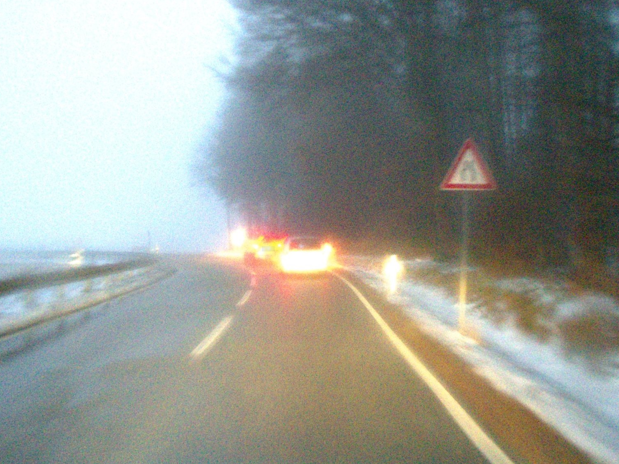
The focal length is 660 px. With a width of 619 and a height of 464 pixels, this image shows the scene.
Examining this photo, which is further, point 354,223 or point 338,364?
point 354,223

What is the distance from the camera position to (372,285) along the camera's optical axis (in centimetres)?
1876

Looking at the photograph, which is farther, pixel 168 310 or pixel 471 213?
pixel 471 213

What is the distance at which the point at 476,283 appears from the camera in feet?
61.5

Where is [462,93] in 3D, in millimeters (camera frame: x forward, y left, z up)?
(22244, -5148, 4465)

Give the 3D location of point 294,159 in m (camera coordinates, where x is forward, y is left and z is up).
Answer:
(44.09, 0.99, 4.60)

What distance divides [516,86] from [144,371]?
1198 cm

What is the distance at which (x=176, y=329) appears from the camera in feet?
35.6

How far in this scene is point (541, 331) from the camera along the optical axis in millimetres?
11864

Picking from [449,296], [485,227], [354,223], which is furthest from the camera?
[354,223]

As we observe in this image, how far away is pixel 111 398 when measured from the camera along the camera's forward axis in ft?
20.5

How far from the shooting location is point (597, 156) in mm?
15154

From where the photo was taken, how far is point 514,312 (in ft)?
45.5

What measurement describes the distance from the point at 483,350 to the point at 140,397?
177 inches

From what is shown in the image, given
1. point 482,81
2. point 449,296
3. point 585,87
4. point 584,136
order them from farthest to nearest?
point 482,81 > point 449,296 > point 585,87 > point 584,136

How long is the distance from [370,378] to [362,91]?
126ft

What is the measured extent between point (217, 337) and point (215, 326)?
42.3 inches

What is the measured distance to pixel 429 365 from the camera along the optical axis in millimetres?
7838

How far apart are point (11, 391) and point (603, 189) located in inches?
503

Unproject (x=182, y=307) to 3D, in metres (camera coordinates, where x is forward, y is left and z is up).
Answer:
(14.35, 2.76, -1.56)

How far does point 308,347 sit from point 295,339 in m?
0.79

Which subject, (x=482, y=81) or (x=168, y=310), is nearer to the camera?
(x=168, y=310)

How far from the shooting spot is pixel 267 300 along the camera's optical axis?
15626 millimetres
